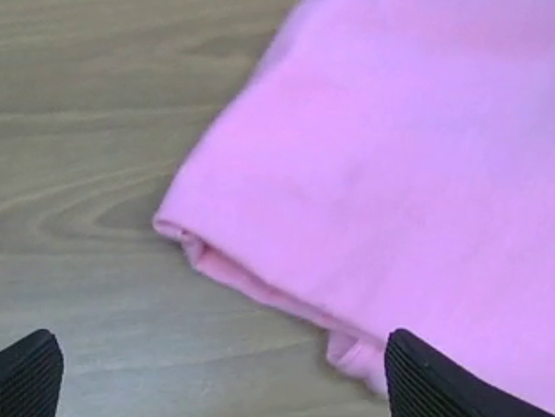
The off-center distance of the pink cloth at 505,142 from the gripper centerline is 0.120 meters right.
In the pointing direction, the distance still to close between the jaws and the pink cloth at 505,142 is 0.147 meters.
